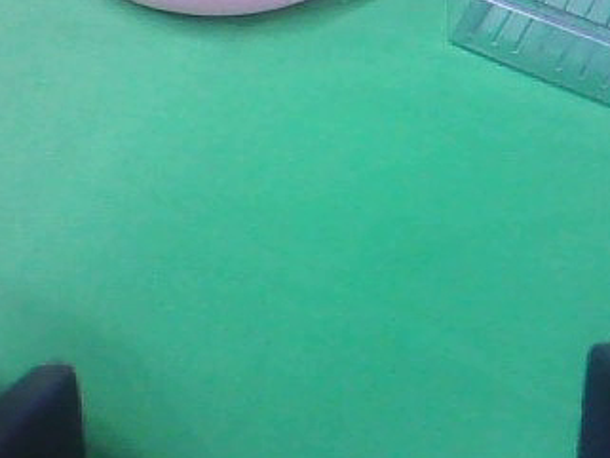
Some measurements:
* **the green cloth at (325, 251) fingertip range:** 27cm
